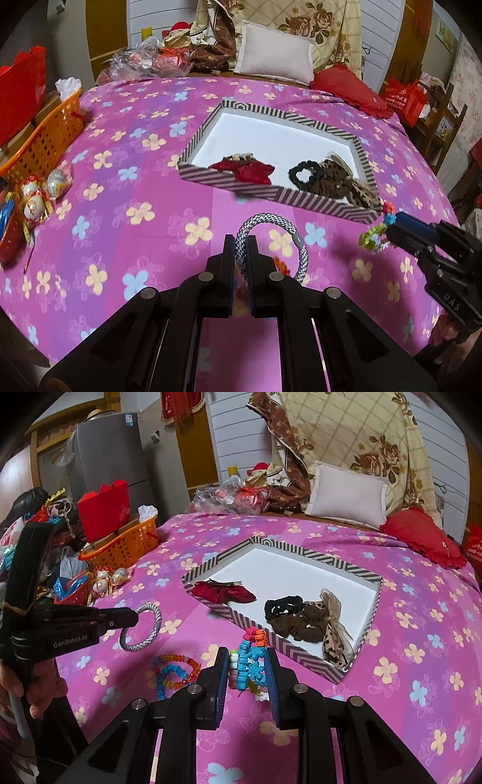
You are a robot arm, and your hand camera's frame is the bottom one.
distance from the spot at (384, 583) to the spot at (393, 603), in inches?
roughly 2.6 in
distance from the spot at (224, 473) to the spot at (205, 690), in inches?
roughly 56.6 in
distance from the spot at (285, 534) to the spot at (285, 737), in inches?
roughly 21.0 in
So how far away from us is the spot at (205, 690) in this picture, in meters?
I'd say 0.074 m.
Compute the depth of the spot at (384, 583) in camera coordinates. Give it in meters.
The depth is 0.319 m.
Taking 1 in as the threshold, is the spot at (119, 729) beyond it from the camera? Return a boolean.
true
